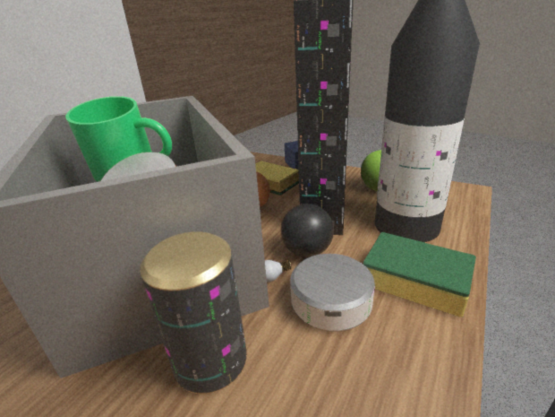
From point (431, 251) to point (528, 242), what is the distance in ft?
5.924

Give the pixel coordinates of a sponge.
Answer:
[278, 177]

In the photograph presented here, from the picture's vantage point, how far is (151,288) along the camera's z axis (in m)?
0.230

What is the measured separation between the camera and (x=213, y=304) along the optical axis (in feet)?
0.789

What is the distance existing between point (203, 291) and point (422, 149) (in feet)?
0.953

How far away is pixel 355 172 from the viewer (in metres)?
0.650

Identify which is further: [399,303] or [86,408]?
[399,303]

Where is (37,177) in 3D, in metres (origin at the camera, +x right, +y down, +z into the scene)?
(-0.237, -0.031, 0.335)

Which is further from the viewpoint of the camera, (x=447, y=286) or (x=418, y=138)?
(x=418, y=138)

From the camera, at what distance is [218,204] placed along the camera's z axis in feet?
0.943

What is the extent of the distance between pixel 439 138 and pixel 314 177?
0.148 m

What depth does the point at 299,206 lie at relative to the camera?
16.36 inches

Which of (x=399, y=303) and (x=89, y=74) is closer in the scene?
(x=399, y=303)

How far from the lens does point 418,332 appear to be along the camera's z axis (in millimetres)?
325

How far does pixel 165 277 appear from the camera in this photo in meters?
0.228

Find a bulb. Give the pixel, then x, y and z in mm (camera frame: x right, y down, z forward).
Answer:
(276, 269), at (-1, 69, 388)

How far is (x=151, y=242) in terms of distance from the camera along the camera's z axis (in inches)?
11.00

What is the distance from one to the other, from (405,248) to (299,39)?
25.5cm

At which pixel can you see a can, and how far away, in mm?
(197, 309), 235 mm

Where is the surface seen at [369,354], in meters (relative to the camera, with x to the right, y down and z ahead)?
(0.083, 0.131, 0.307)

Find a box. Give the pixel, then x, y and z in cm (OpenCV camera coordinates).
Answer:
[323, 100], at (5.2, -12.2, 38.6)
